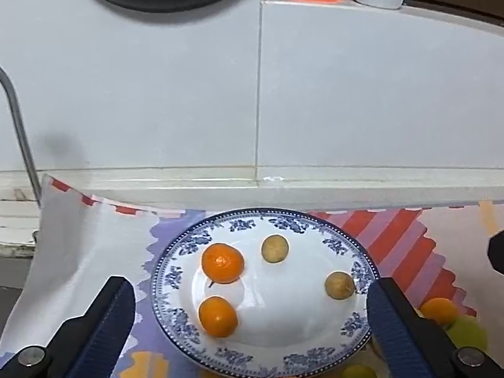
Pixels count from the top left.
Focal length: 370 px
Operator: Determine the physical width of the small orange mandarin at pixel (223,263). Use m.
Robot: About 0.040 metres across.
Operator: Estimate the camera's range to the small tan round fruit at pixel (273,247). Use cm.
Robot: Its depth is about 36.7 centimetres.
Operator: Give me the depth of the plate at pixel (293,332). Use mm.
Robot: Roughly 301 millimetres.
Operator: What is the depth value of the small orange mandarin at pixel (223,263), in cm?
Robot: Somewhere near 33.2 centimetres.
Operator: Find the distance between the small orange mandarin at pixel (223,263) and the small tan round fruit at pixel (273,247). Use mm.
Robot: Best guess: 59 millimetres.
